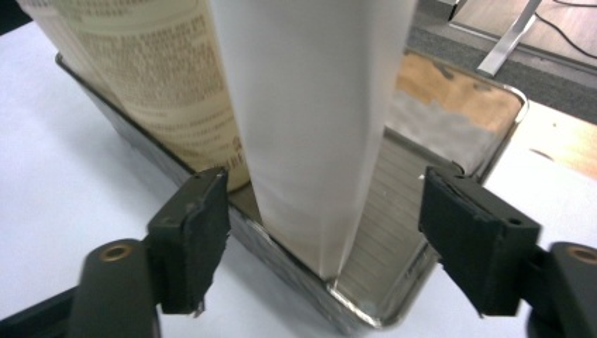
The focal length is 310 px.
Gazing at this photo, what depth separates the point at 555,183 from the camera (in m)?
0.223

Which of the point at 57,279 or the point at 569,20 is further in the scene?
the point at 569,20

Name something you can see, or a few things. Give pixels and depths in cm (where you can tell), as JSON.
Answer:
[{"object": "printed label", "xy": [142, 78], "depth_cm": 13.3}, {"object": "white bottle", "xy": [310, 106]}]

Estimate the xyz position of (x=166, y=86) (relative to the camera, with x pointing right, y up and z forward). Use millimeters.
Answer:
(-59, 37, 137)

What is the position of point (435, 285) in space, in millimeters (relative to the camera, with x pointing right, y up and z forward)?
(86, -71, 188)

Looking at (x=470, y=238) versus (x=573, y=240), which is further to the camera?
(x=573, y=240)

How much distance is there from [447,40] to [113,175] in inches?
59.77

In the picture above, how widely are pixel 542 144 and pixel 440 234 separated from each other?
0.802ft

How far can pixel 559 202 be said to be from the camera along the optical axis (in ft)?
0.704

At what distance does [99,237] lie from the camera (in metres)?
0.214

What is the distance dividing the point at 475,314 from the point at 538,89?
1.348 meters

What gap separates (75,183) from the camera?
23.9 cm

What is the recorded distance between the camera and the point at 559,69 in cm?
121.8

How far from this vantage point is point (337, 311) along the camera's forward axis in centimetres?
13.3

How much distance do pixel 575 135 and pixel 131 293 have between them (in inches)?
13.86

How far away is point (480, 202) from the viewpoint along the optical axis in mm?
77

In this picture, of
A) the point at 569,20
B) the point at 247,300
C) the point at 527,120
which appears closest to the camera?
the point at 247,300

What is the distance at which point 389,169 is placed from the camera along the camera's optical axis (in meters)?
0.235
